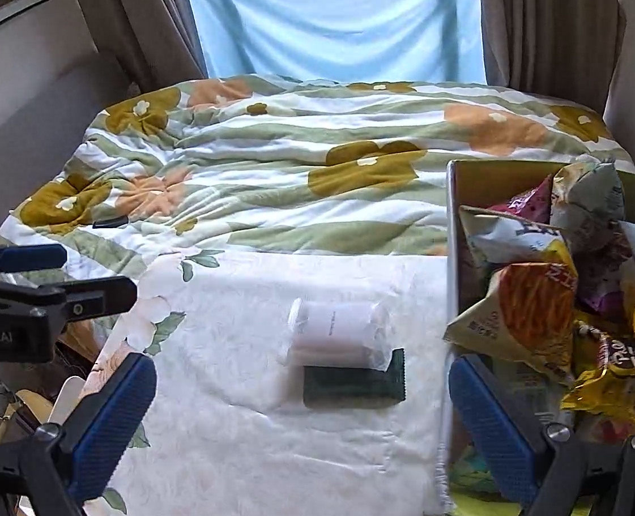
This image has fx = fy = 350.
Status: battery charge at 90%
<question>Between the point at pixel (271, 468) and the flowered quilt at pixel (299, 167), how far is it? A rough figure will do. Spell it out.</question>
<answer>seventy-five centimetres</answer>
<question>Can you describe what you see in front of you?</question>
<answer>I see my gripper's jaws over a pale, flower-edged surface with two small packages on it, an open box of snack bags to the right, and a bed and a curtained window behind.</answer>
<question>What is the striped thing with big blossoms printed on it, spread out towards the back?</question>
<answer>A quilt on a bed</answer>
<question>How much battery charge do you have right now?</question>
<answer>My battery charge is at 90%.</answer>
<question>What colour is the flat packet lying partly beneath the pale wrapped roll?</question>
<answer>It is dark green.</answer>
